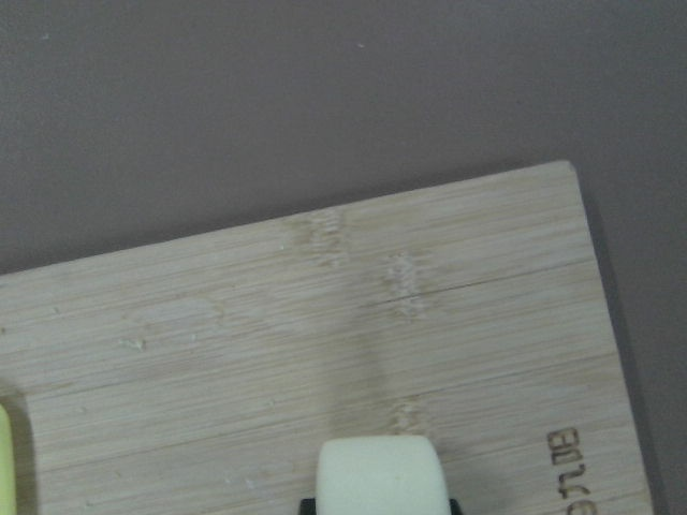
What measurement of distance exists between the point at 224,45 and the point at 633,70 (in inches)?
5.81

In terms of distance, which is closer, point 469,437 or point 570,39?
point 469,437

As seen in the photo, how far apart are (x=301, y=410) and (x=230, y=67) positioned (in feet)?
0.40

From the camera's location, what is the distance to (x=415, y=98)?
0.585 feet

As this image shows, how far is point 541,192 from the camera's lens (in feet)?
0.53

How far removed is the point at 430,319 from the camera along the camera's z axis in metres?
0.16

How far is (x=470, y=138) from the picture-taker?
0.583 ft

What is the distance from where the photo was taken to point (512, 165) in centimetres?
17.7

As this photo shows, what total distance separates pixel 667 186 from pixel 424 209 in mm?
91

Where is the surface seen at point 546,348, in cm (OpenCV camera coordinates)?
(6.4, 2.8, 15.7)

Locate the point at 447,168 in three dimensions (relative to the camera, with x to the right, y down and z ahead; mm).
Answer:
(37, -32, 177)

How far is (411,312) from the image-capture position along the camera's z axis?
15.7 centimetres

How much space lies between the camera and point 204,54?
17.9 cm

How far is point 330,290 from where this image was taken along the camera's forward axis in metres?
0.16

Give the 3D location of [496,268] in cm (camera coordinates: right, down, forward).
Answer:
(4.8, 0.3, 15.8)

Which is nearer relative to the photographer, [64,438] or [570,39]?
[64,438]

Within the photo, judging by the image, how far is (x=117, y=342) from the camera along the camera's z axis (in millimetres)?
157

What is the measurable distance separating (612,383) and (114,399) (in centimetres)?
15.6

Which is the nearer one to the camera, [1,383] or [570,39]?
[1,383]

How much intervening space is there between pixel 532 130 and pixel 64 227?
0.17 meters

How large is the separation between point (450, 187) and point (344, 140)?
1.68 inches
